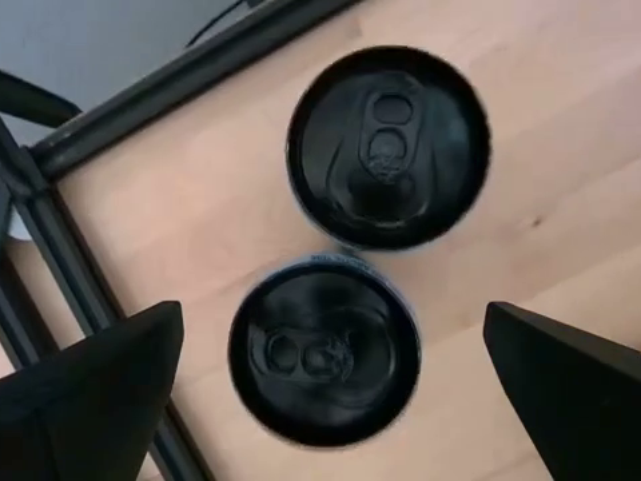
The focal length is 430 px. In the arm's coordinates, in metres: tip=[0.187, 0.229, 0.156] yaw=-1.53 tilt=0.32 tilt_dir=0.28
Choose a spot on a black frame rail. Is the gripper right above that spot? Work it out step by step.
Black frame rail: pixel (114, 120)
Spot straight below the gripper: (343, 312)
Offset right in the picture ≈ -0.138 m
Offset up in the picture ≈ 0.090 m
Picture right, in the arm's axes = (cos(yaw), sin(yaw)) = (cos(-1.53), sin(-1.53)) = (0.041, -0.999)
Picture up, in the arm's axes = (-sin(yaw), cos(yaw)) = (0.999, 0.041)
Move = offset right · picture right + offset up · picture up = -0.138 · (0.041, -0.999) + 0.090 · (0.999, 0.041) = (0.084, 0.142) m
New position = tip + move = (0.187, 0.229) + (0.084, 0.142) = (0.271, 0.371) m
Distance to move = √(0.084² + 0.142²) = 0.165 m
Lined up (within 0.02 m)? 0.165 ≥ 0.02, so no
